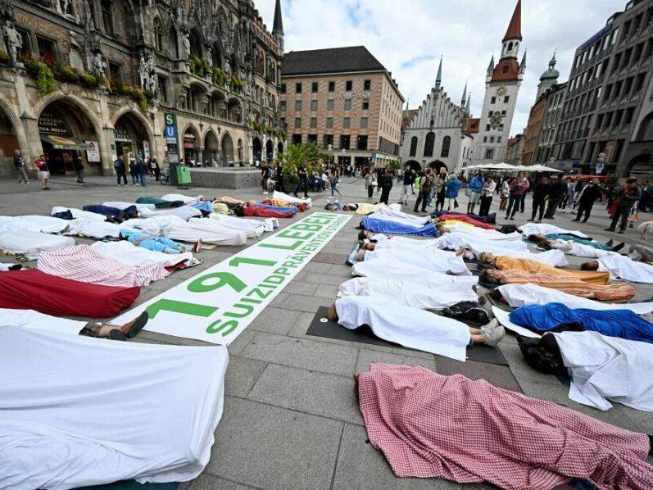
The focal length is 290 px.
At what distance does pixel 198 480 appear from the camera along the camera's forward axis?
1958 millimetres

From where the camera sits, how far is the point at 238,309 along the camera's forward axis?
424cm

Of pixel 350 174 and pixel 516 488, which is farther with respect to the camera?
pixel 350 174

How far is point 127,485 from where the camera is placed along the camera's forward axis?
179cm

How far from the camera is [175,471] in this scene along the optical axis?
1.85 m

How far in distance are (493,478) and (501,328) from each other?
1.79 metres

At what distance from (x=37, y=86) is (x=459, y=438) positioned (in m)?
24.7

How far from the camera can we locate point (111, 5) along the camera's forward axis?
839 inches

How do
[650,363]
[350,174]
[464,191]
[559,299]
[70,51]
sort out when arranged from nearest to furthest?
[650,363] → [559,299] → [70,51] → [464,191] → [350,174]

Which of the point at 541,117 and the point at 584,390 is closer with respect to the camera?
the point at 584,390

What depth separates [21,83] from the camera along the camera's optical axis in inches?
624

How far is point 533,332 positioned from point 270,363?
11.0 feet

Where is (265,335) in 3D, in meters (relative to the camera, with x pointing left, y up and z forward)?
(0.75, -1.12, 3.66)

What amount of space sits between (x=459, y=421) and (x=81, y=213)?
33.0 feet

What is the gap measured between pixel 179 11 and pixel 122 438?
34.0m

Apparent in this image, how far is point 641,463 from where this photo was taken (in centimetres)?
191

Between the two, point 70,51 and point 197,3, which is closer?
point 70,51

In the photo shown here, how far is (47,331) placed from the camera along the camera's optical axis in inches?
96.3

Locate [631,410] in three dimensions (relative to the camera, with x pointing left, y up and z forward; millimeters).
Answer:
(-2785, -1515, 2696)

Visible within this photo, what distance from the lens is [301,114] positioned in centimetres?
5358

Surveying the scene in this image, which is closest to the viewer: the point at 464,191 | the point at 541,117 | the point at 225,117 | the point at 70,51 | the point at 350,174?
the point at 70,51

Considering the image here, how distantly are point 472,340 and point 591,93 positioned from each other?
159 feet

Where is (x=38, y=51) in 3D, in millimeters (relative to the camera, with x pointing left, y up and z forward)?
(16824, 11344, 17209)
